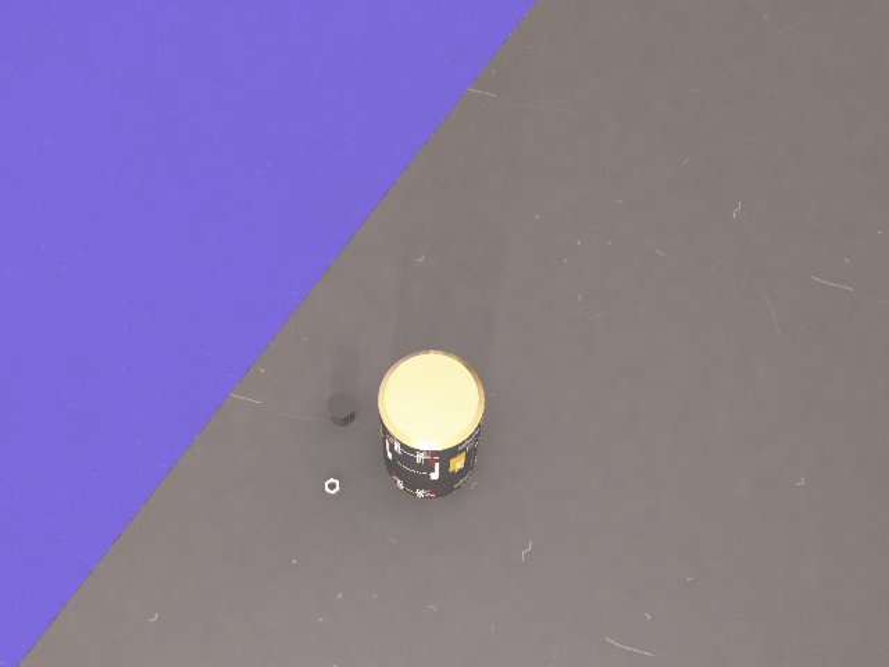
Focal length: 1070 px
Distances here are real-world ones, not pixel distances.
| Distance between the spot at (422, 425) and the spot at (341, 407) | 0.128 meters |
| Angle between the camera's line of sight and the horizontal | 67° |
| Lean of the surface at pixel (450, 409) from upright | 90° |
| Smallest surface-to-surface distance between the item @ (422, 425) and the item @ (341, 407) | 0.029 meters |
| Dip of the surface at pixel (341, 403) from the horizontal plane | 0° |
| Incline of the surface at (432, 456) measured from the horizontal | 89° |
